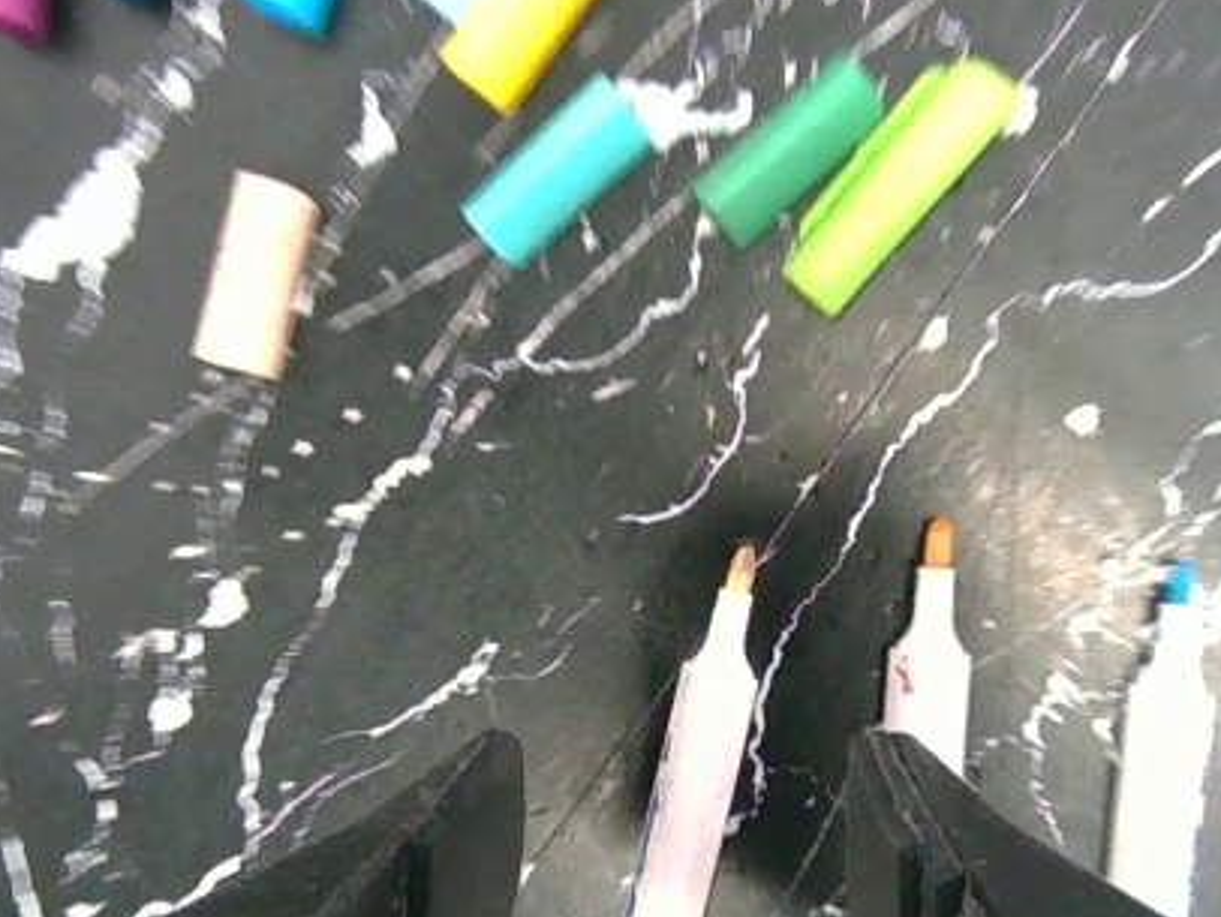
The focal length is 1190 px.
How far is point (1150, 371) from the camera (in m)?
0.18
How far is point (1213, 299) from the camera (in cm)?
18.1
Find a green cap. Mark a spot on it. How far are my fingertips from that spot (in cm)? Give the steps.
Where the fingertips would meet: at (683, 752), depth ≈ 14.9 cm
Green cap: at (789, 154), depth ≈ 17.6 cm
Ahead = object depth - fingertip depth = 17.6 - 14.9 = 2.7 cm
Right of the fingertips ≈ 1.4 cm
Down from the fingertips ≈ -8.6 cm
Distance = sqrt(ahead^2 + right^2 + down^2) = sqrt(2.7^2 + 1.4^2 + (-8.6)^2) = 9.1 cm
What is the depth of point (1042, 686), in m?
0.19
